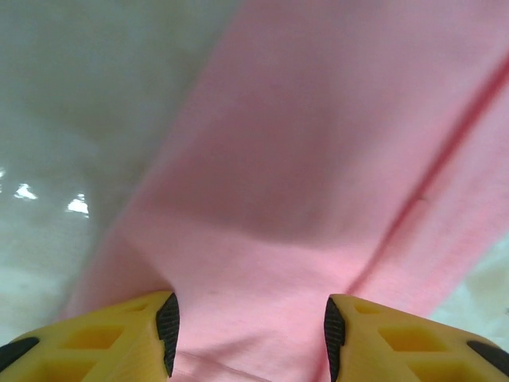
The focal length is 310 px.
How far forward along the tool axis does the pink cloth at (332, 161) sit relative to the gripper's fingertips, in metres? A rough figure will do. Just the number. 0.03
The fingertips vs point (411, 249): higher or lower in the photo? lower
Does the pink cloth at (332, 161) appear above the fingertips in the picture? yes
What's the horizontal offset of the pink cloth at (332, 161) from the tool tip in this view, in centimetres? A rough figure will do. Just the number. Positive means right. +3
